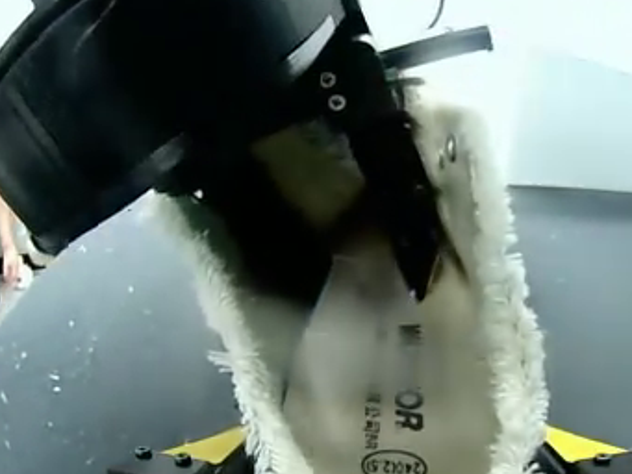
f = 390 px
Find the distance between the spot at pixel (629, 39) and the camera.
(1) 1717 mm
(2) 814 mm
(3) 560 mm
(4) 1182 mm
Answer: 4
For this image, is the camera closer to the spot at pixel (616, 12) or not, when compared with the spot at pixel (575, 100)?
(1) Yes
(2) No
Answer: 2
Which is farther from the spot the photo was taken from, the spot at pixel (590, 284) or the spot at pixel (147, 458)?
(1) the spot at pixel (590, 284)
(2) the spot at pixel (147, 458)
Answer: 1
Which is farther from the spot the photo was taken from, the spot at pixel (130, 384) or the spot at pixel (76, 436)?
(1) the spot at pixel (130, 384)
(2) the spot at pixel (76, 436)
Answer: 1
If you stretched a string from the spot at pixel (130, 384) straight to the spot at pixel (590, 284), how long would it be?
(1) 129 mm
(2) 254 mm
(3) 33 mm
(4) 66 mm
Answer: 2
